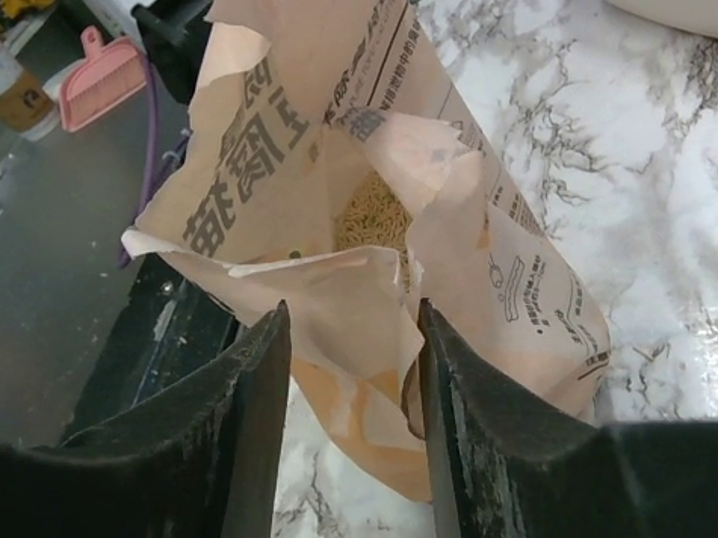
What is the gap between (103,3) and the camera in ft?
1.623

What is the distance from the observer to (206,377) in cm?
10.1

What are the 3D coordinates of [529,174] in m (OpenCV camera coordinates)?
(0.114, -0.063, 0.390)

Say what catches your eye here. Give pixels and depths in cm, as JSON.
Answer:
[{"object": "bag", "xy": [343, 307], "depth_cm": 15.5}, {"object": "pink scoop", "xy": [102, 88], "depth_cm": 82.3}]

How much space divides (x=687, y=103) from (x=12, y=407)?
552mm

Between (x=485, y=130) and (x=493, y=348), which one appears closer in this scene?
(x=493, y=348)

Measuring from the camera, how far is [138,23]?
0.470 meters

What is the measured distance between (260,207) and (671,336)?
221 mm

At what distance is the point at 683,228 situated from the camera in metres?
0.315

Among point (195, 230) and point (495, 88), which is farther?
point (495, 88)

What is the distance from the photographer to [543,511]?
49 millimetres

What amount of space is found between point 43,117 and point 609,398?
840 millimetres

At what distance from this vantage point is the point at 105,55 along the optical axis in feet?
2.799

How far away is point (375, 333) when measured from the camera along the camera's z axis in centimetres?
15.5

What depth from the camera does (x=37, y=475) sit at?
0.145 ft

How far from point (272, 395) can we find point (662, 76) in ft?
1.248

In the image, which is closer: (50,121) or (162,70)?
(162,70)

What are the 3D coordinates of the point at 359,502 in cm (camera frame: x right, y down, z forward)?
(0.0, 12.0, 31.0)
